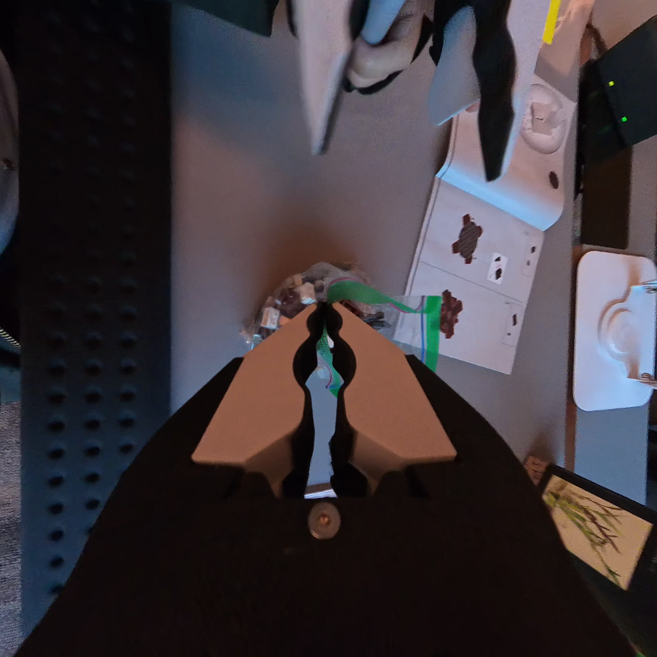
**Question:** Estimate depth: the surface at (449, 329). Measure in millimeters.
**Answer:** 332 mm

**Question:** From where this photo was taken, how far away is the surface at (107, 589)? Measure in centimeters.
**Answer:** 4 cm

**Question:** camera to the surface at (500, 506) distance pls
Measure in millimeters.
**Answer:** 56 mm

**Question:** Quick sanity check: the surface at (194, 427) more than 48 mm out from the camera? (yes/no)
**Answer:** Yes

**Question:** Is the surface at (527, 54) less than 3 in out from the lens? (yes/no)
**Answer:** No

